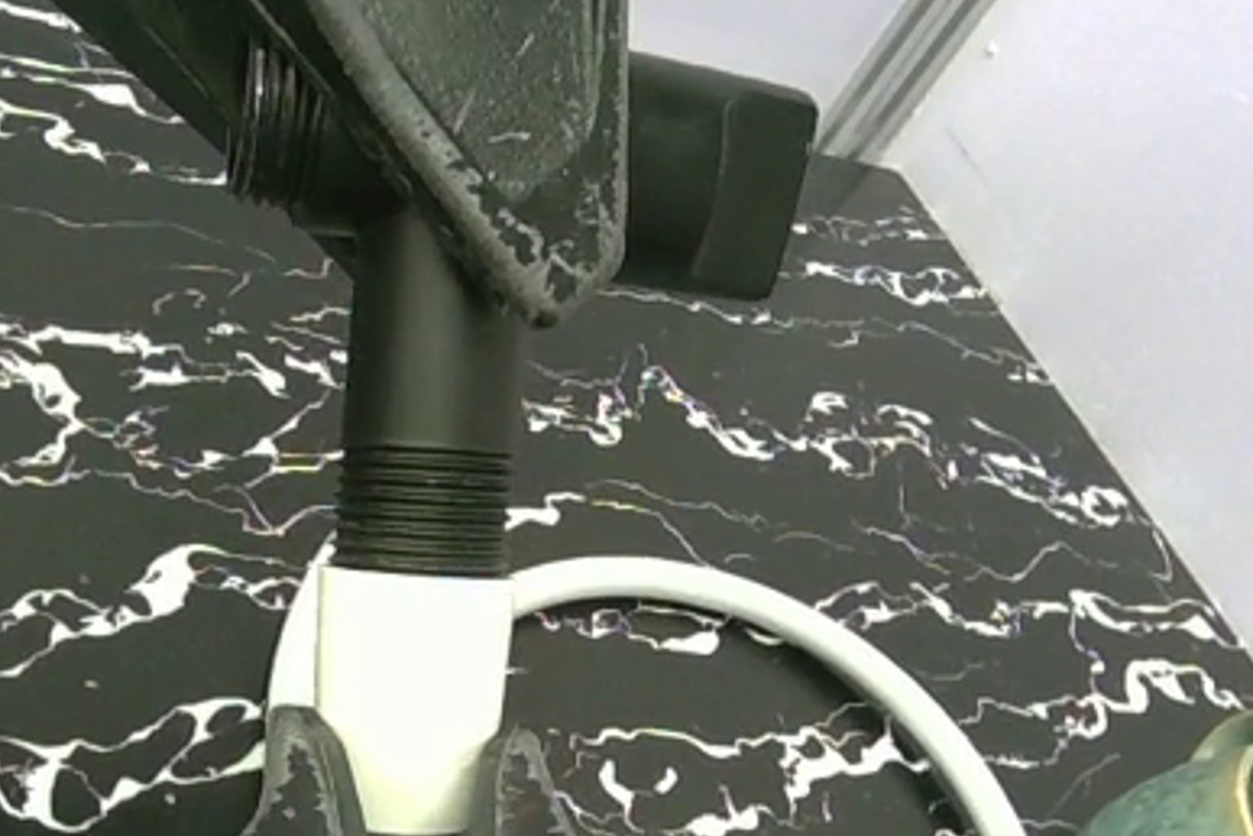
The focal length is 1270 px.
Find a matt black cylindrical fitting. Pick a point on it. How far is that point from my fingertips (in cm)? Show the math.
Where the fingertips would meet: pixel (434, 749), depth ≈ 14.9 cm
Matt black cylindrical fitting: pixel (432, 390), depth ≈ 13.2 cm
Ahead = object depth − fingertip depth = 13.2 − 14.9 = -1.7 cm
Right of the fingertips ≈ 0.0 cm
Down from the fingertips ≈ -3.9 cm
Straight-line distance = √(ahead² + right² + down²) = √((-1.7)² + 0.0² + (-3.9)²) = 4.3 cm
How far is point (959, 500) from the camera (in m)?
0.589
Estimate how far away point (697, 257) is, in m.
0.142
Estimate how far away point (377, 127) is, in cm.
12.1
